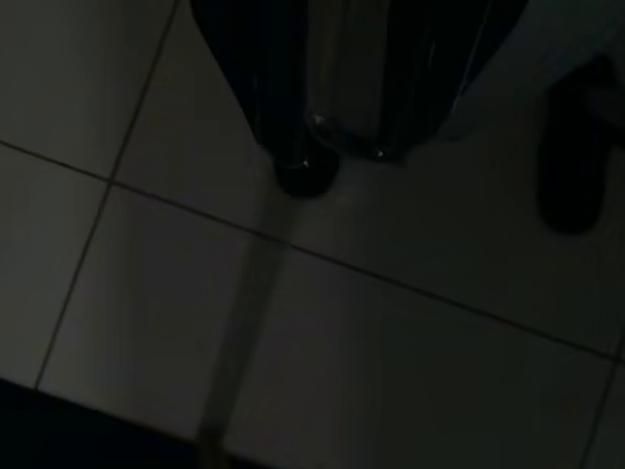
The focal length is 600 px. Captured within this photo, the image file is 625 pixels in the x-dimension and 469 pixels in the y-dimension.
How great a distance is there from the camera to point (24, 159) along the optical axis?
630 mm

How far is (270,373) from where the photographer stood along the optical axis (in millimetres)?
648

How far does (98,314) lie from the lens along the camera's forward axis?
2.083 feet

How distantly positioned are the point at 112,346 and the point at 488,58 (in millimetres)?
620

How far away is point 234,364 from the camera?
64.5cm

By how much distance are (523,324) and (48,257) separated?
0.524 m

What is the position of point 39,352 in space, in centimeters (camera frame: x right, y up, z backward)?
(-29.3, -12.7, -63.0)

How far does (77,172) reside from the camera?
0.635m

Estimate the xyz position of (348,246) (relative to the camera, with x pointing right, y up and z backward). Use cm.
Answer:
(3.9, -1.3, -65.5)

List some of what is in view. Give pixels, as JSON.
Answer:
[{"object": "grey tiled floor", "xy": [442, 370]}]

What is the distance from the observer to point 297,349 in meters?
0.650

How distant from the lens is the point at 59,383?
2.072 ft

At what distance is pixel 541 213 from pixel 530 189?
2.9 cm

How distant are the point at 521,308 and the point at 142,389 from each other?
0.425 meters

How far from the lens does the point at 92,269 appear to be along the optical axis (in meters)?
0.635
